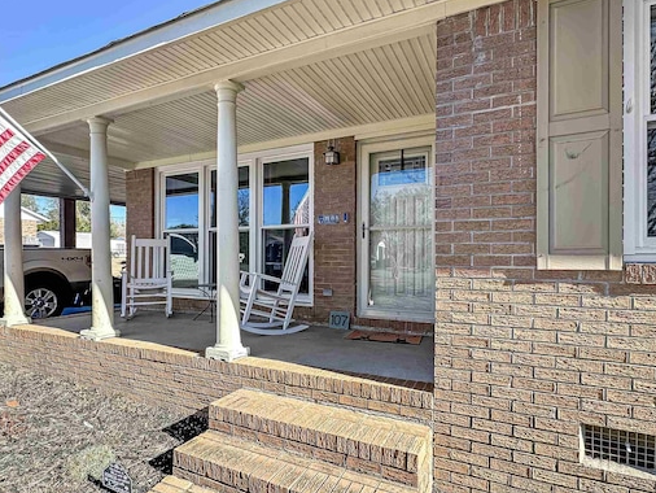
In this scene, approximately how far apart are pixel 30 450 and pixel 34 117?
3.36 m

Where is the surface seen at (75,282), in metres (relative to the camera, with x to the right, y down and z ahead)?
(-4.50, 0.63, 7.02)

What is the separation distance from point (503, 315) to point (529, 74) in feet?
4.10

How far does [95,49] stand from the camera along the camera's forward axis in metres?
3.06

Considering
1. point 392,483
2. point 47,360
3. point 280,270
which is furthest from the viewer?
point 280,270

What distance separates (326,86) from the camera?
334 cm

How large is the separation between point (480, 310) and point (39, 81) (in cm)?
404

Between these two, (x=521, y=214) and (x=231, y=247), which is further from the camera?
(x=231, y=247)

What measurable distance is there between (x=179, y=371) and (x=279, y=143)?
9.51 feet

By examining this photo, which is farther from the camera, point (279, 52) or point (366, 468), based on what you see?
point (279, 52)

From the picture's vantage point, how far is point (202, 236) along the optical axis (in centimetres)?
559

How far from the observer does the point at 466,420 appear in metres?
2.14

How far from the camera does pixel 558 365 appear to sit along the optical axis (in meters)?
1.96

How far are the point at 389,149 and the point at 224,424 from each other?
10.3 ft

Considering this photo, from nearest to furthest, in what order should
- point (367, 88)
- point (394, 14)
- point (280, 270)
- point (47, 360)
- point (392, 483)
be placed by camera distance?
point (392, 483)
point (394, 14)
point (367, 88)
point (47, 360)
point (280, 270)

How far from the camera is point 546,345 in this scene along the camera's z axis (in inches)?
78.2

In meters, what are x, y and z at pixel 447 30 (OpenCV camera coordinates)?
(0.68, -1.22, 2.26)

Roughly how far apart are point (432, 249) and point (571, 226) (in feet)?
6.97

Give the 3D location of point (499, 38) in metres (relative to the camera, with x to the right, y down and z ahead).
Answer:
(0.91, -1.11, 2.13)

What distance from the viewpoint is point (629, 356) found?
1842 millimetres

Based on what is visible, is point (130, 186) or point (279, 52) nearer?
point (279, 52)

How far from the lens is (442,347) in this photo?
2208 millimetres

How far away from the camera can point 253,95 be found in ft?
11.7
